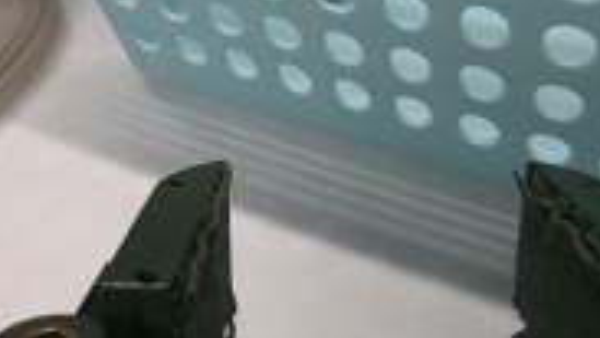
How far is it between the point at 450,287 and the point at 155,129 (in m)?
0.09

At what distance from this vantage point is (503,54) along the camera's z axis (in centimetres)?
13.0

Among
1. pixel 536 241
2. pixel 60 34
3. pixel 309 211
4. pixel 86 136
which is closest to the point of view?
pixel 536 241

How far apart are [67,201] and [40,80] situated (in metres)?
0.05

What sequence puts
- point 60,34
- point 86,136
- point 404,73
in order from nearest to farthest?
1. point 404,73
2. point 86,136
3. point 60,34

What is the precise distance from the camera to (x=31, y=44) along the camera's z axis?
8.76 inches

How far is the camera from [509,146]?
15.1 centimetres

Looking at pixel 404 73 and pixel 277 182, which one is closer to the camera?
pixel 404 73

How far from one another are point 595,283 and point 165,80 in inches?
5.73

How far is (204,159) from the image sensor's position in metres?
0.19

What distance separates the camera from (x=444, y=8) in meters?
0.13

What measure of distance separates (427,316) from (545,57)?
0.06 meters

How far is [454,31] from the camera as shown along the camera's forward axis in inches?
5.15

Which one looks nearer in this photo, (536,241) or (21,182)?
(536,241)

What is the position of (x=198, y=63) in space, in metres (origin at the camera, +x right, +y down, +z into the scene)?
(-0.026, -0.027, 0.183)

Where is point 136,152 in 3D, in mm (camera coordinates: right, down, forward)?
(-44, -4, 193)

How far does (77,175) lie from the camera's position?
0.19 metres

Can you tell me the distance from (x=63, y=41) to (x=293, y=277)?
11.4cm

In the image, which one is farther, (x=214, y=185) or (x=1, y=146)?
(x=1, y=146)

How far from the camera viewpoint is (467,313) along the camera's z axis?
0.498 feet

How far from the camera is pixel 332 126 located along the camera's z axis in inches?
6.99

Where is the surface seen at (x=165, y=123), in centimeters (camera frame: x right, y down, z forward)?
(-3.7, -1.3, 19.8)
